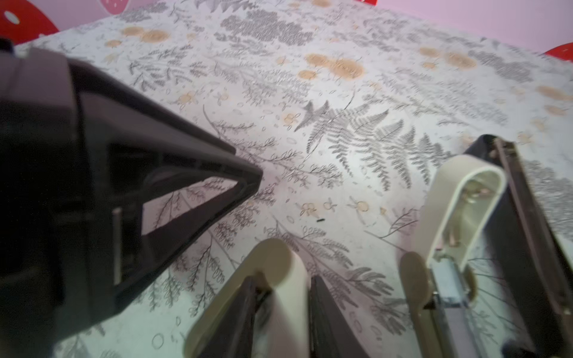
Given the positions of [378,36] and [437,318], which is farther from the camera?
[378,36]

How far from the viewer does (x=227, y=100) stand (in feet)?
0.73

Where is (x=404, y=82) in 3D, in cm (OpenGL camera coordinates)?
(15.3, 10.8, -25.3)

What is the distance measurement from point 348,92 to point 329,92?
23 mm

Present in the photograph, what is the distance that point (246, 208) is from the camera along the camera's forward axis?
0.15 meters

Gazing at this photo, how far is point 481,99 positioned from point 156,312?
1.207ft

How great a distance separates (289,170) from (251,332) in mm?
113

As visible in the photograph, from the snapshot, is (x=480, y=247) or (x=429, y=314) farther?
(x=480, y=247)

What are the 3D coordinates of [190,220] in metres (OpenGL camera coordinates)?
(-0.042, -0.020, -0.091)

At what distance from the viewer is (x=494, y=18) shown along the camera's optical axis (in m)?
0.34

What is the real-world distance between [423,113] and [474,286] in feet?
0.56

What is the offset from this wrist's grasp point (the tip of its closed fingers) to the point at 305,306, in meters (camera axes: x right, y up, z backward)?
(0.012, -0.008, 0.000)

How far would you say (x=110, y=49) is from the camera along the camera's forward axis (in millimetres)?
271

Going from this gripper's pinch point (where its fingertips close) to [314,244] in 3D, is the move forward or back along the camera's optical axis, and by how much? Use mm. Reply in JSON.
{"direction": "forward", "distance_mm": 45}

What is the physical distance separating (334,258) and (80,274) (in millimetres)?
123

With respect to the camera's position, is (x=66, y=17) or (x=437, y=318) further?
(x=66, y=17)

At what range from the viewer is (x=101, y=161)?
46 mm

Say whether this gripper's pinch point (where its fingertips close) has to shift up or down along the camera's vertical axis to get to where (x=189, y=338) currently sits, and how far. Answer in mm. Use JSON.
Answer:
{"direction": "down", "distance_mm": 32}

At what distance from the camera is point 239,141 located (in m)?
0.19

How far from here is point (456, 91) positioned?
0.804 feet

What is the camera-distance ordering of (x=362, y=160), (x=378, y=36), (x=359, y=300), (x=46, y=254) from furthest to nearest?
(x=378, y=36) → (x=362, y=160) → (x=359, y=300) → (x=46, y=254)

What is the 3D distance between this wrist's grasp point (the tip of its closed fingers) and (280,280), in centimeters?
0.5

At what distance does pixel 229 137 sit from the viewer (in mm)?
191

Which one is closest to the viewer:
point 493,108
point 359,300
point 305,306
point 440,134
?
point 305,306

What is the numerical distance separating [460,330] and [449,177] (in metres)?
0.07

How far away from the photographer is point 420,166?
180 millimetres

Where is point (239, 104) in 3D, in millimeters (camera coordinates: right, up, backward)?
(-48, 70, -218)
